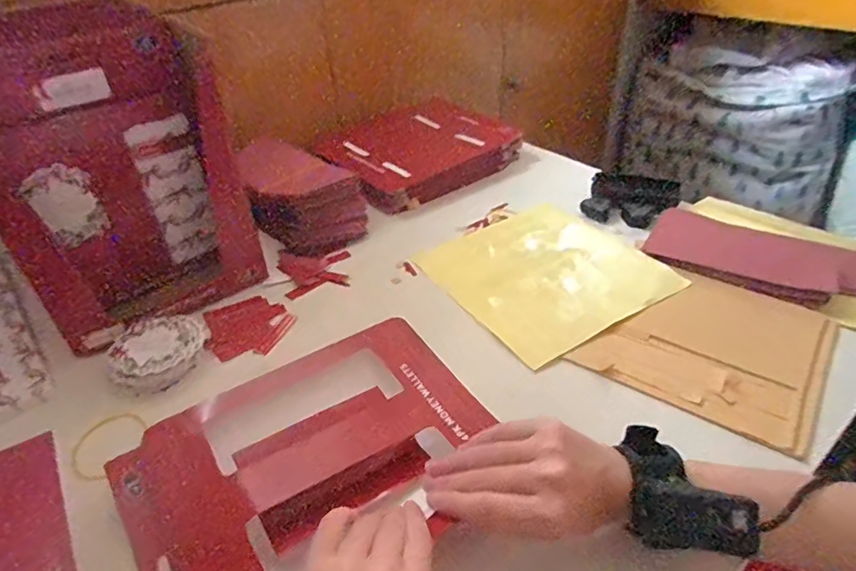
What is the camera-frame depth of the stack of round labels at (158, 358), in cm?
47.9
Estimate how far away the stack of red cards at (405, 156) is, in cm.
78.3
